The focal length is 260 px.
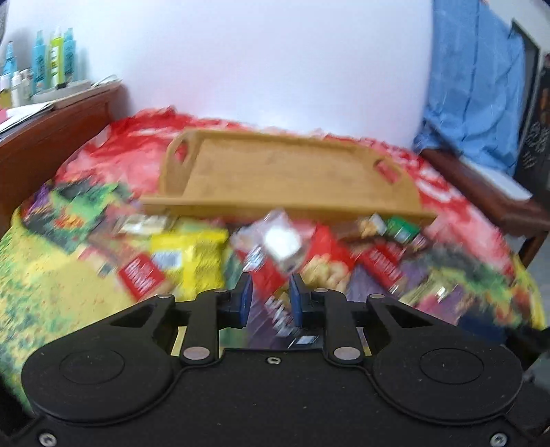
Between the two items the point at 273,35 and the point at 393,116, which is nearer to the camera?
the point at 273,35

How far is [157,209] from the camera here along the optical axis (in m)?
0.254

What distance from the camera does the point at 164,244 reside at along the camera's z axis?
0.223 meters

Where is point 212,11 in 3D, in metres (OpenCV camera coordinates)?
(-0.167, -0.562, 0.523)

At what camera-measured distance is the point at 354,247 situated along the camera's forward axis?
0.248 m

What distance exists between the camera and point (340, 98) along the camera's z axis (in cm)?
68.9

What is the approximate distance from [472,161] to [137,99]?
1075mm

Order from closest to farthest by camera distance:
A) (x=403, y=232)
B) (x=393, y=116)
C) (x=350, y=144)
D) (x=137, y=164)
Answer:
1. (x=403, y=232)
2. (x=137, y=164)
3. (x=350, y=144)
4. (x=393, y=116)

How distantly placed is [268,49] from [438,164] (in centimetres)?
57.7

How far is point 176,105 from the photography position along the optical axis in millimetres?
672

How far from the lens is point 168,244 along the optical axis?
0.223 meters

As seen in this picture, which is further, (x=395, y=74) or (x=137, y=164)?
(x=395, y=74)

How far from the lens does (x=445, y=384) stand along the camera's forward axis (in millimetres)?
40

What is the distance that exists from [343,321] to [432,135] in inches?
32.11

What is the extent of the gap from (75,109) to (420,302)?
0.674 metres

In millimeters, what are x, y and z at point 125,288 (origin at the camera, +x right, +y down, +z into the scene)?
(-120, 58, 178)

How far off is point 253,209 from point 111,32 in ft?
2.481

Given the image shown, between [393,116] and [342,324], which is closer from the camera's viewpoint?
[342,324]

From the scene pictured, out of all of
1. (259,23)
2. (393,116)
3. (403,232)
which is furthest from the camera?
(393,116)

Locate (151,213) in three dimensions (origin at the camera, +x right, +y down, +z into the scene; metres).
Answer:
(-0.132, -0.004, 0.255)

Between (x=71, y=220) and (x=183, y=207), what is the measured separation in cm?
15.7

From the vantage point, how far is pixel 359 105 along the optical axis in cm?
69.9

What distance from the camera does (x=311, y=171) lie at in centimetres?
39.7
